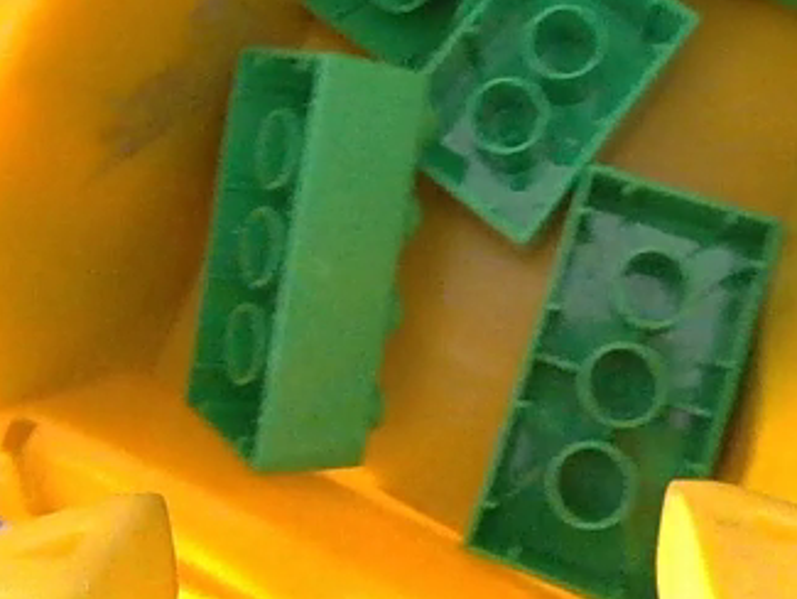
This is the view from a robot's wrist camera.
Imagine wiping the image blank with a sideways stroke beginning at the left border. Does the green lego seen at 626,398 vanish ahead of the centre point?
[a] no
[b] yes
[a]
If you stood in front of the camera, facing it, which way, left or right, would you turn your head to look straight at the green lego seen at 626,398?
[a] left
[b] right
[a]
